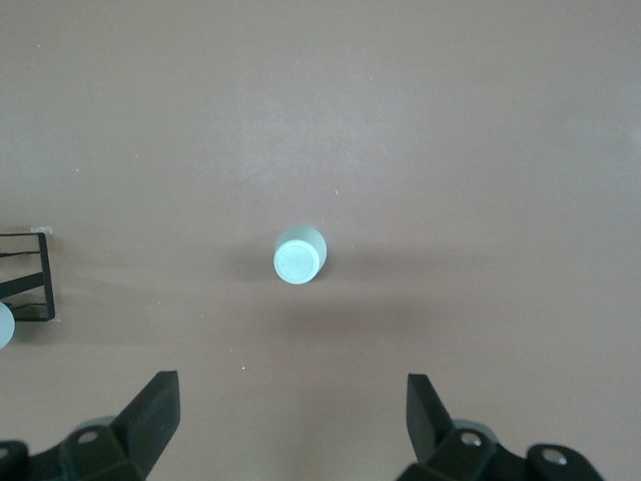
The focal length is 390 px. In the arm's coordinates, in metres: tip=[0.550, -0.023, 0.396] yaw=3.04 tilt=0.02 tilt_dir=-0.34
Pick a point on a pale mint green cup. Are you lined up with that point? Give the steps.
Pale mint green cup: at (298, 259)
Going straight down, the gripper lands at: (317, 261)
Offset right in the picture: about -0.022 m
Offset up in the picture: about 0.004 m
Picture right, in the arm's axes = (cos(yaw), sin(yaw)) = (cos(3.04), sin(3.04)) = (-0.995, 0.101)
Picture up, in the arm's axes = (-sin(yaw), cos(yaw)) = (-0.101, -0.995)
Move = offset right * picture right + offset up * picture up = -0.022 * (-0.995, 0.101) + 0.004 * (-0.101, -0.995) = (0.021, -0.006) m
New position = tip + move = (0.550, -0.023) + (0.021, -0.006) = (0.571, -0.029) m
Distance to move = sqrt(0.021^2 + (-0.006)^2) = 0.022 m
Lined up (within 0.02 m)? 0.022 >= 0.02, so no
